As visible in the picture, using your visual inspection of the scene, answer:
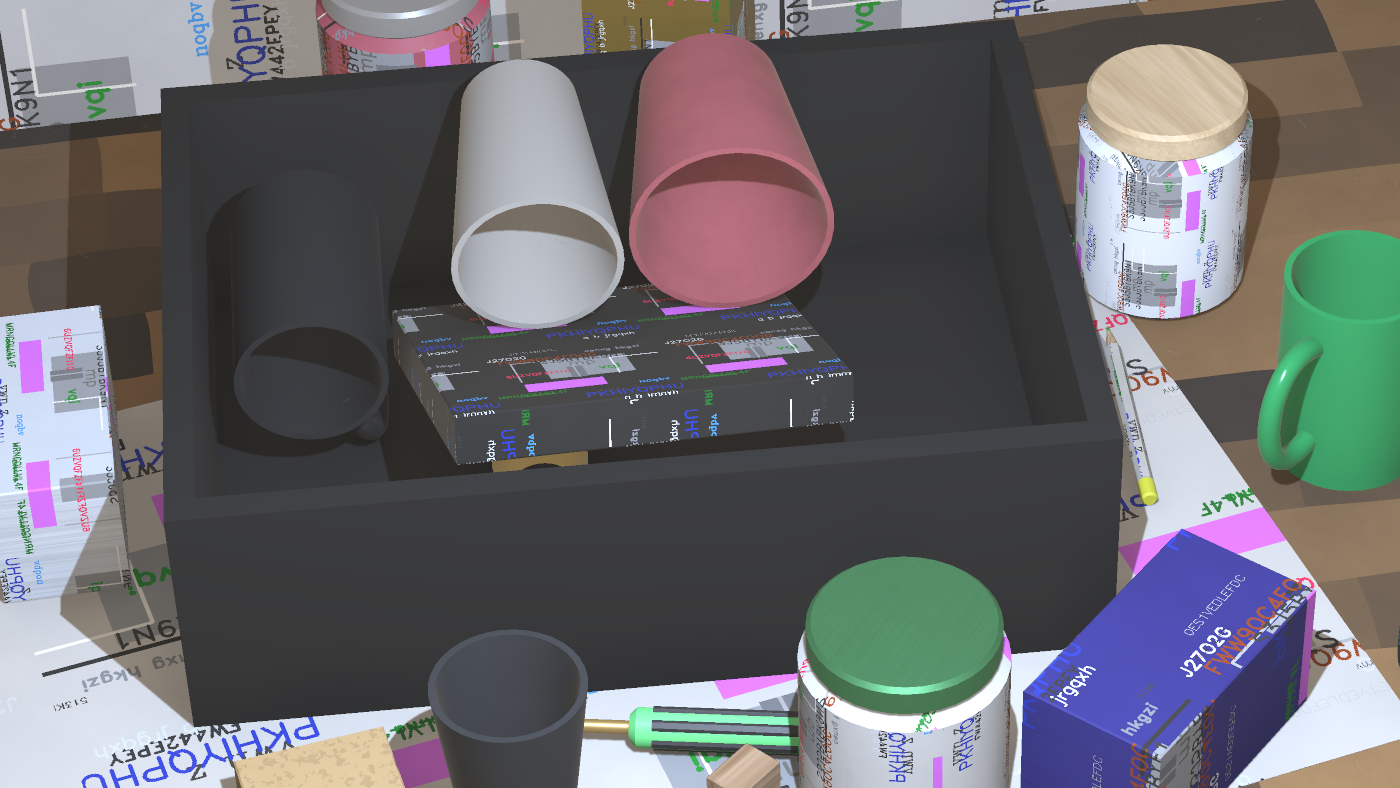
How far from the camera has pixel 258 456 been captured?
1.987 meters

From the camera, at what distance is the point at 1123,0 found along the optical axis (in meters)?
2.461

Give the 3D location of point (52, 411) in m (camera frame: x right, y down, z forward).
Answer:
(-0.288, 0.008, 1.921)

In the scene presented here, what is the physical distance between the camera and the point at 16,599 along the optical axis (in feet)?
6.301

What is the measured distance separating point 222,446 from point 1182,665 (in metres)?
0.479

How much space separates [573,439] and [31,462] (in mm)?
246

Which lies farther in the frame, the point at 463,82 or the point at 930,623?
the point at 463,82

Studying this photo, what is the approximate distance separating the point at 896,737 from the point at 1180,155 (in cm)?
37.7

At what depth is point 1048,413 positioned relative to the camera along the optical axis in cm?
193.2

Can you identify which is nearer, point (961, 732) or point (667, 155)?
point (961, 732)

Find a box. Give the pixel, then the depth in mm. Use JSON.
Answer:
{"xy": [1173, 676], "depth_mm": 1773}

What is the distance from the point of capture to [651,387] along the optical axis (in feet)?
6.073

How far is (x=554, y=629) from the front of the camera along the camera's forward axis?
184.3 cm

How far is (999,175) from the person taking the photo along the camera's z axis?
2.030 m

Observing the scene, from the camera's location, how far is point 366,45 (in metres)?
2.044

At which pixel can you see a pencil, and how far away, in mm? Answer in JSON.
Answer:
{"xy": [1130, 421], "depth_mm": 1982}

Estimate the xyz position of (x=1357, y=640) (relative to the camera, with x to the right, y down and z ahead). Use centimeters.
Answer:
(28.6, 10.7, 188.0)

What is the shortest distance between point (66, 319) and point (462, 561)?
267 mm
